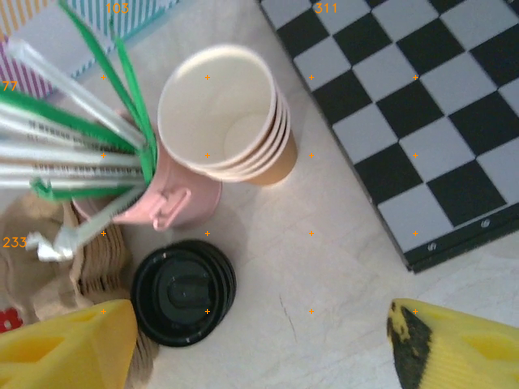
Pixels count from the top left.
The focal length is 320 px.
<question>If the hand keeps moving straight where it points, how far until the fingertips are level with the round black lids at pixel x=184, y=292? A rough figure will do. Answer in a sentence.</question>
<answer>Along the gripper's pointing direction, the round black lids at pixel x=184, y=292 lies ahead of the fingertips by 17 cm.</answer>
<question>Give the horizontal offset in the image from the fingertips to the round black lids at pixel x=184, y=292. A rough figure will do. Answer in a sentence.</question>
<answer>The arm's lateral step to align the jaws with the round black lids at pixel x=184, y=292 is 7 cm to the left.</answer>
